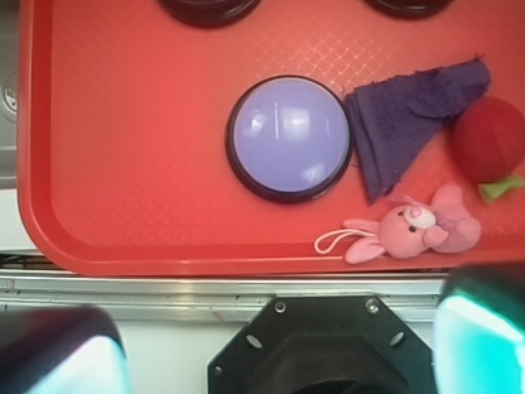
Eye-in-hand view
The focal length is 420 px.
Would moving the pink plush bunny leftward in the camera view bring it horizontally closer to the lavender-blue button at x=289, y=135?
yes
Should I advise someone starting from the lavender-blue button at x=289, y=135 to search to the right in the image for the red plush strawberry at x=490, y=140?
yes
